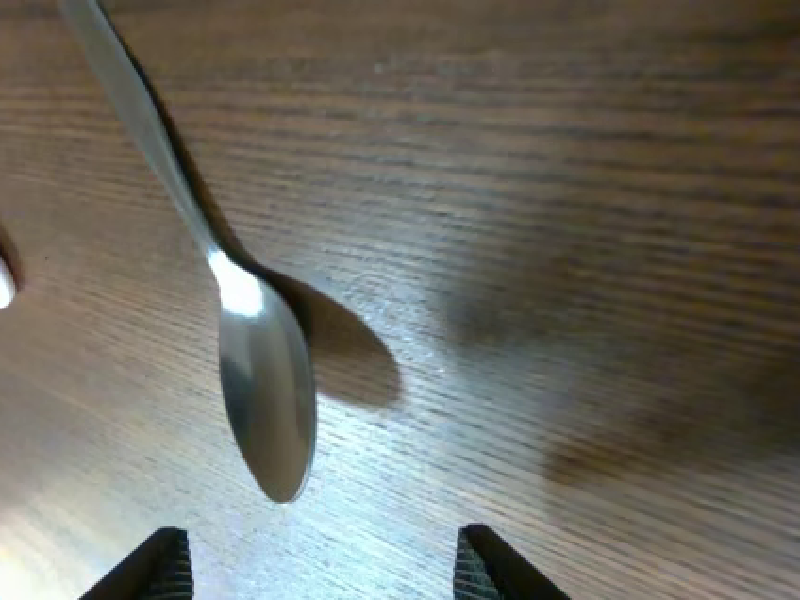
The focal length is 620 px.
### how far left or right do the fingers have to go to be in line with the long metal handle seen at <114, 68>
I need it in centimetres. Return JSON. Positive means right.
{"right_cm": -3.8}

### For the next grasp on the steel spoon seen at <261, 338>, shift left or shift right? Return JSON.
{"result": "left"}

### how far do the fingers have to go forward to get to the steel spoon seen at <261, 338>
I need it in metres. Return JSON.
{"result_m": 0.032}

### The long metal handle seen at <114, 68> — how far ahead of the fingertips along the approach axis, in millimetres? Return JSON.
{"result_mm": 49}

